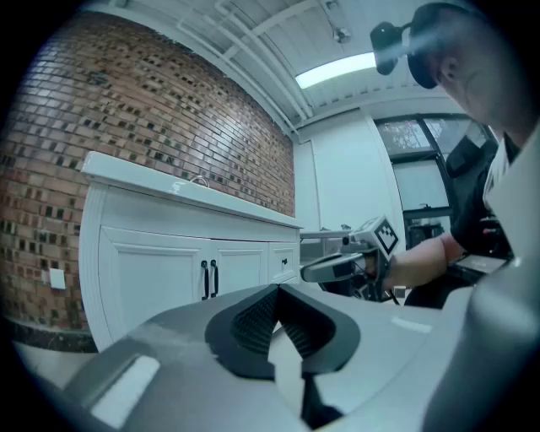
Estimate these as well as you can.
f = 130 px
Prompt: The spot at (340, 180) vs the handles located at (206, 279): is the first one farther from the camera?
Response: Yes

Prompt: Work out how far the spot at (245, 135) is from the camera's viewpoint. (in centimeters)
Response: 115.7 cm

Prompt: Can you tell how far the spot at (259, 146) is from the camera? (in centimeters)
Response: 131.1 cm

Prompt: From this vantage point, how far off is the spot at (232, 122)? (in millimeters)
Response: 1037 mm

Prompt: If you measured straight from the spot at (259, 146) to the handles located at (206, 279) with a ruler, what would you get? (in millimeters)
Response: 1380 mm

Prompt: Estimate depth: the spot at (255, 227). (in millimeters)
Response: 543 mm

